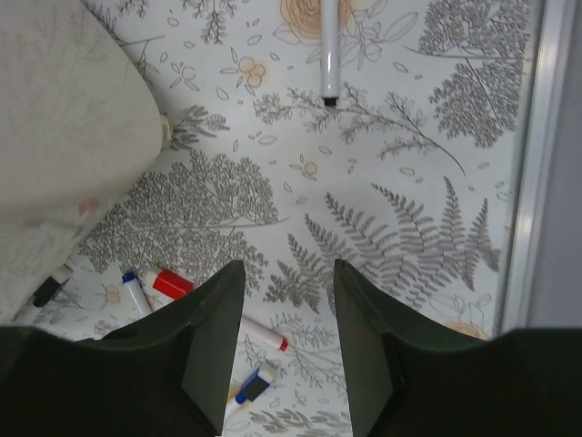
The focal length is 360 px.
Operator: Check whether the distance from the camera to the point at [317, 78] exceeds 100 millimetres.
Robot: yep
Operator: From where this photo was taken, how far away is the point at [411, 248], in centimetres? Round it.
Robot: approx. 23 centimetres
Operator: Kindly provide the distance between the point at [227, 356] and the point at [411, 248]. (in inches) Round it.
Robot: approx. 6 inches
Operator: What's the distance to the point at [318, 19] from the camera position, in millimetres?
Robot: approx. 198 millimetres
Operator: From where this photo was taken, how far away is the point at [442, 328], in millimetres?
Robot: approx. 80 millimetres
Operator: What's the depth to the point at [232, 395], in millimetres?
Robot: approx. 284 millimetres
